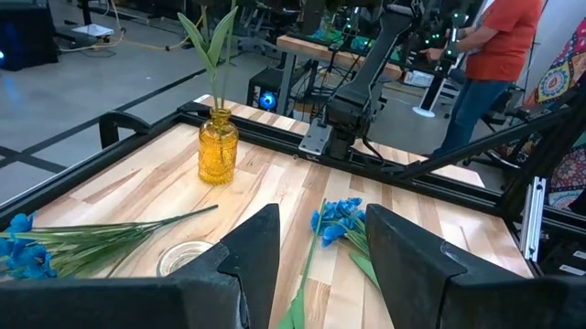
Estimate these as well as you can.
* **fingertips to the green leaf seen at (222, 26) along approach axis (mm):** 298
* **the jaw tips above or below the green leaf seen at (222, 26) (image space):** below
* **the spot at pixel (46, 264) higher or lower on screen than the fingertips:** lower
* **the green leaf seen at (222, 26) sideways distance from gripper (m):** 0.100 to the left
